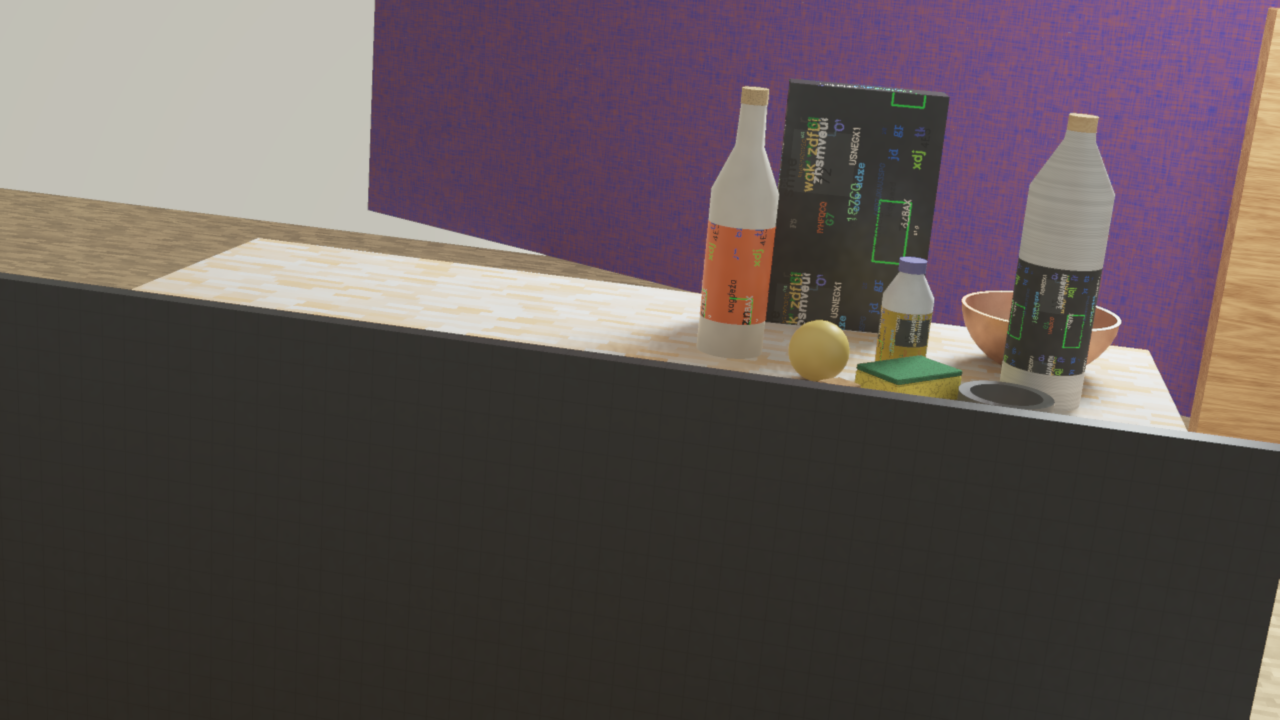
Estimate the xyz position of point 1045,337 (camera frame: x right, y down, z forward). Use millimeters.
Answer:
(430, -24, 1613)

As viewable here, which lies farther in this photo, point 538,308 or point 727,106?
point 727,106

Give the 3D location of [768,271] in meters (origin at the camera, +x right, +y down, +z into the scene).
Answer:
(0.146, -0.100, 1.726)

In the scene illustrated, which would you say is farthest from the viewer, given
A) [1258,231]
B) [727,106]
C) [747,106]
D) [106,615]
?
[727,106]

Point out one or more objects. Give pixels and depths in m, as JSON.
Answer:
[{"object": "box", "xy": [852, 198], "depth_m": 1.859}, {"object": "ball", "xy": [818, 350], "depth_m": 1.632}]

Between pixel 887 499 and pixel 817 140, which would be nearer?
pixel 887 499

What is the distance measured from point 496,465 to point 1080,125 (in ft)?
2.37

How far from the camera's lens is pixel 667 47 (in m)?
5.97

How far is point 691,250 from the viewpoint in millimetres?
6066

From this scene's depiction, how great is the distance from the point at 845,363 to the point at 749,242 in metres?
0.17

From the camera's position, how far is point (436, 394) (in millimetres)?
1308

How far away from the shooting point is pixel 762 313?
1735 mm

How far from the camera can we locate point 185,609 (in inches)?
55.63

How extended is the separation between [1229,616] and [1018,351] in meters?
0.47

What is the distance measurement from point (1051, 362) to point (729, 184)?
398 mm

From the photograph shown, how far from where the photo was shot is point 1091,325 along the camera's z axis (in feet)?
5.34

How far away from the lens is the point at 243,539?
1.38 meters

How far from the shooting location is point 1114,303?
5.04 metres
